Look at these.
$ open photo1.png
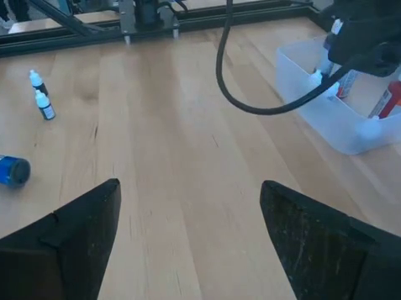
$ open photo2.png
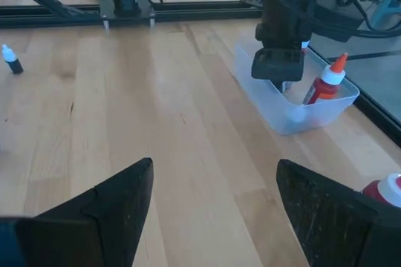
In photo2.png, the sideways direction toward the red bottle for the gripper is right.
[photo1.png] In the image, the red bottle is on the right.
